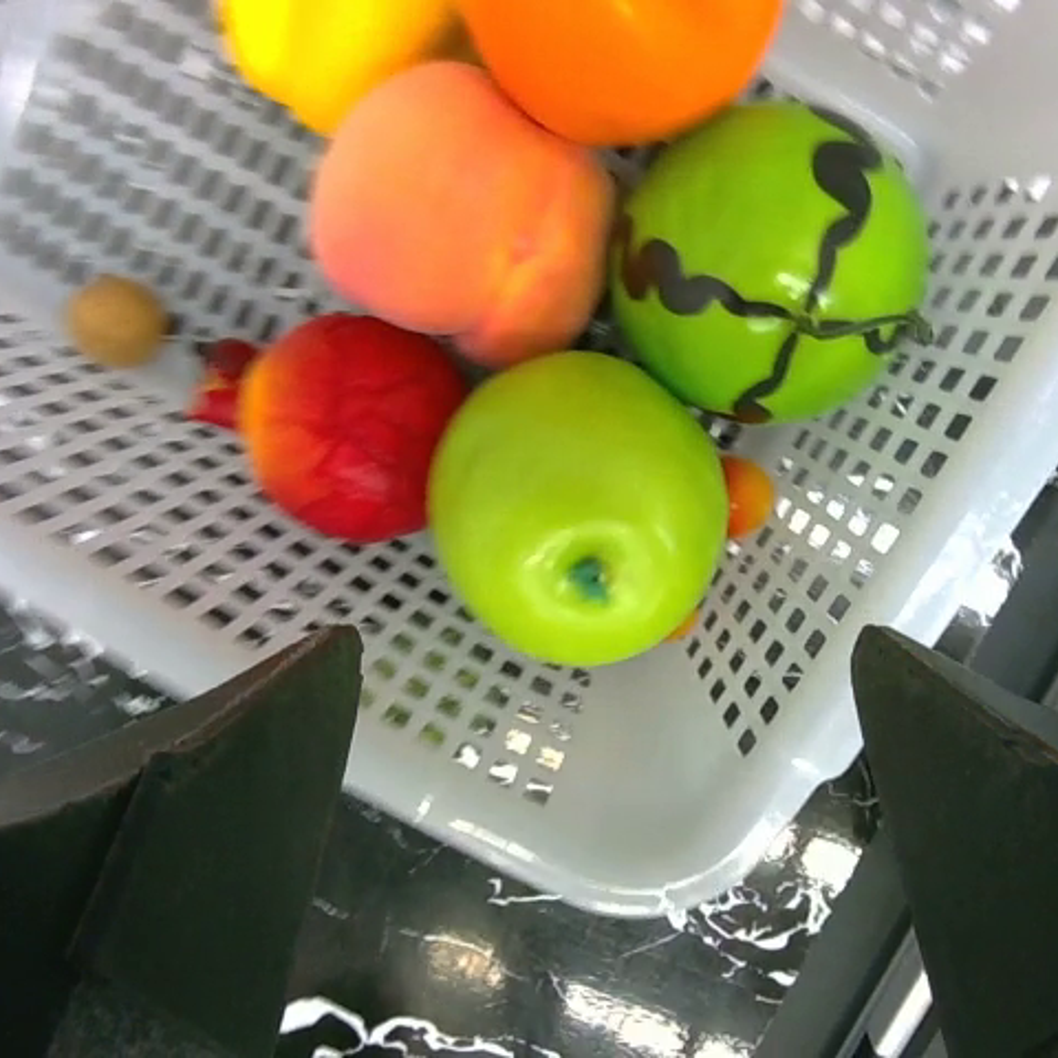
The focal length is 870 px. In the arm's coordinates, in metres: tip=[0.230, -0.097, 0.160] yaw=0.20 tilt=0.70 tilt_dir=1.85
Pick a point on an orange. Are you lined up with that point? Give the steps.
Orange: pixel (602, 71)
Where the gripper would land if lowered vertically: (623, 581)
Gap right in the image ≈ -0.005 m
Gap up in the image ≈ 0.115 m
Image right, in the arm's axes = (cos(yaw), sin(yaw)) = (cos(0.20), sin(0.20)) = (0.980, 0.199)
Image up, in the arm's axes = (-sin(yaw), cos(yaw)) = (-0.199, 0.980)
Move = gap right · image right + gap up · image up = -0.005 · (0.980, 0.199) + 0.115 · (-0.199, 0.980) = (-0.028, 0.112) m
Goal = tip + move = (0.230, -0.097) + (-0.028, 0.112) = (0.202, 0.015) m
Distance to move = √((-0.028)² + 0.112²) = 0.115 m
Lined up (within 0.02 m)? 0.115 ≥ 0.02, so no
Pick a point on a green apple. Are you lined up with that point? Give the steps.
Green apple: pixel (578, 501)
Where the gripper would land if lowered vertically: (623, 581)
Gap right in the image ≈ -0.010 m
Gap up in the image ≈ 0.019 m
Image right, in the arm's axes = (cos(yaw), sin(yaw)) = (cos(0.20), sin(0.20)) = (0.980, 0.199)
Image up, in the arm's axes = (-sin(yaw), cos(yaw)) = (-0.199, 0.980)
Move = gap right · image right + gap up · image up = -0.010 · (0.980, 0.199) + 0.019 · (-0.199, 0.980) = (-0.014, 0.017) m
Goal = tip + move = (0.230, -0.097) + (-0.014, 0.017) = (0.216, -0.080) m
Distance to move = √((-0.014)² + 0.017²) = 0.022 m
Lined up (within 0.02 m)? 0.022 ≥ 0.02, so no
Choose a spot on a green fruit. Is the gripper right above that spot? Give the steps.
Green fruit: pixel (770, 258)
Where the gripper would land if lowered vertically: (623, 581)
Gap right in the image ≈ 0.032 m
Gap up in the image ≈ 0.074 m
Image right, in the arm's axes = (cos(yaw), sin(yaw)) = (cos(0.20), sin(0.20)) = (0.980, 0.199)
Image up, in the arm's axes = (-sin(yaw), cos(yaw)) = (-0.199, 0.980)
Move = gap right · image right + gap up · image up = 0.032 · (0.980, 0.199) + 0.074 · (-0.199, 0.980) = (0.017, 0.079) m
Goal = tip + move = (0.230, -0.097) + (0.017, 0.079) = (0.247, -0.018) m
Distance to move = √(0.017² + 0.079²) = 0.081 m
Lined up (within 0.02 m)? 0.081 ≥ 0.02, so no
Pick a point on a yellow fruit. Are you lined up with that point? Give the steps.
Yellow fruit: pixel (117, 320)
Where the gripper would land if lowered vertically: (623, 581)
Gap right in the image ≈ -0.162 m
Gap up in the image ≈ 0.067 m
Image right, in the arm's axes = (cos(yaw), sin(yaw)) = (cos(0.20), sin(0.20)) = (0.980, 0.199)
Image up, in the arm's axes = (-sin(yaw), cos(yaw)) = (-0.199, 0.980)
Move = gap right · image right + gap up · image up = -0.162 · (0.980, 0.199) + 0.067 · (-0.199, 0.980) = (-0.172, 0.033) m
Goal = tip + move = (0.230, -0.097) + (-0.172, 0.033) = (0.058, -0.064) m
Distance to move = √((-0.172)² + 0.033²) = 0.175 m
Lined up (within 0.02 m)? 0.175 ≥ 0.02, so no
